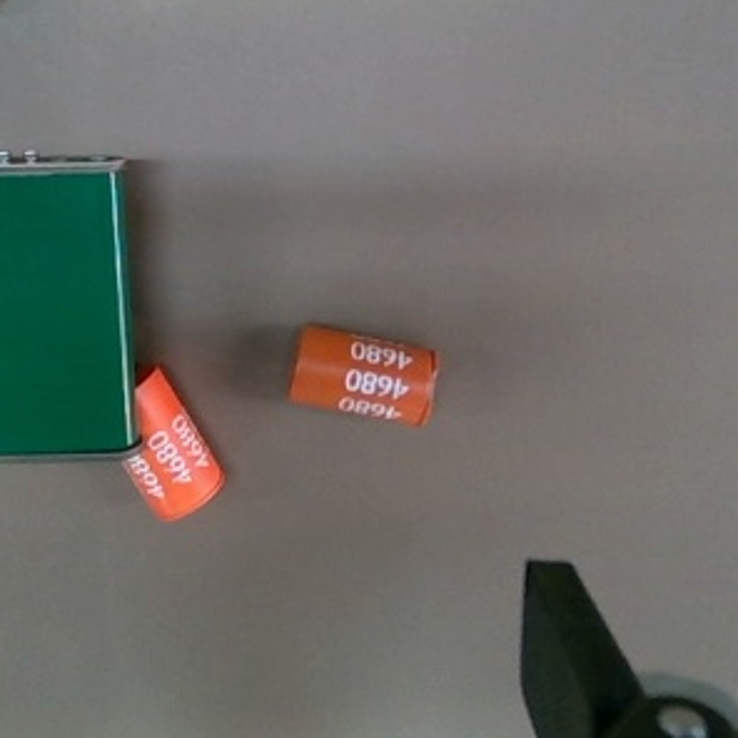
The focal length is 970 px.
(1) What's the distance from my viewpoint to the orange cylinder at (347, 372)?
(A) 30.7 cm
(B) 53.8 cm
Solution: (B)
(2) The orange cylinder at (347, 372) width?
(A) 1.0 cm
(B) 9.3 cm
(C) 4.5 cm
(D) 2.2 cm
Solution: (C)
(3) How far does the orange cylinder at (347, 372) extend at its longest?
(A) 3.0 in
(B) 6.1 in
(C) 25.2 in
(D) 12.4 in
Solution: (A)
